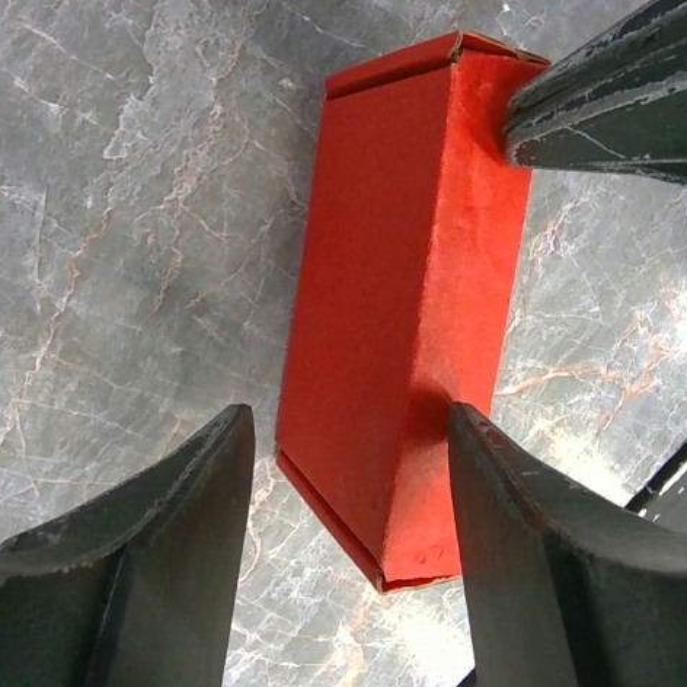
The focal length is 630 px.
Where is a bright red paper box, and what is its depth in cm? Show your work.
Position in the image: (417, 213)
Endpoints: (364, 572), (442, 37)
Size in pixels = √((442 - 364)² + (572 - 37)²) = 541 px
True size ≈ 12.7 cm
Depth = focal length · true size / size in pixels = 630 · 12.7 / 541 = 14.8 cm
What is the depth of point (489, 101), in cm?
13.5
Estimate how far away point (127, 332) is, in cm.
20.0
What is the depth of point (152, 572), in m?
0.075
